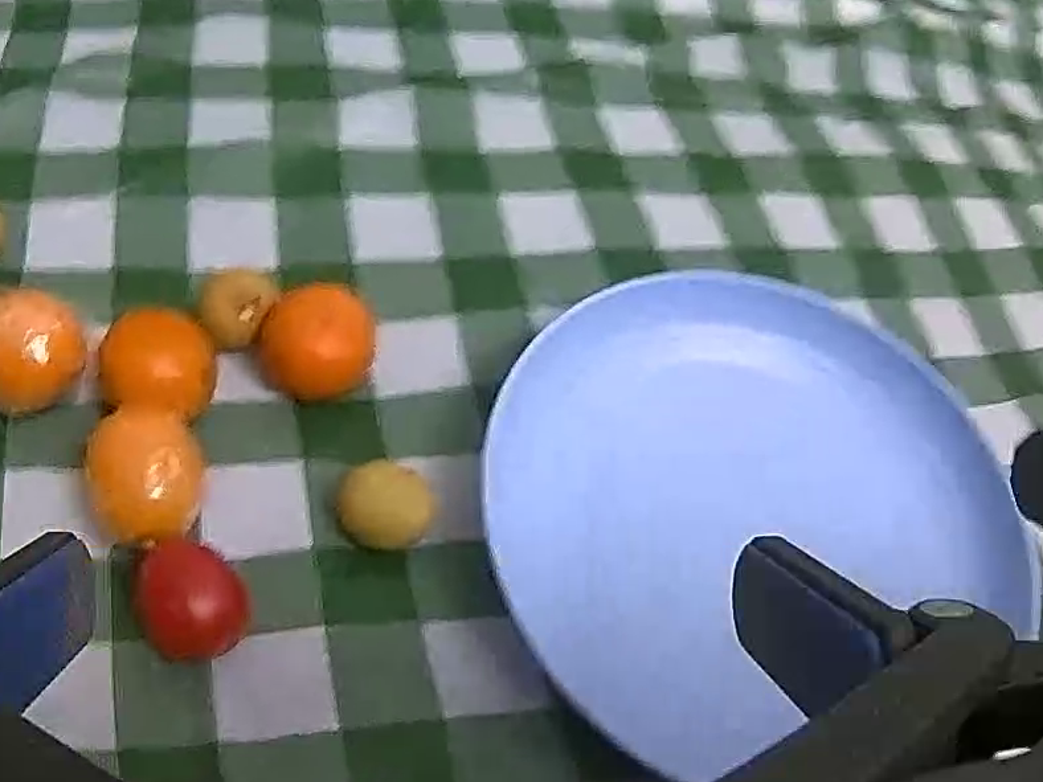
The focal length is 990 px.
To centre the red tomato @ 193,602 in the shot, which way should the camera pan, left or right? left
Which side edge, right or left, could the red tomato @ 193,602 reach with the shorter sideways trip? left
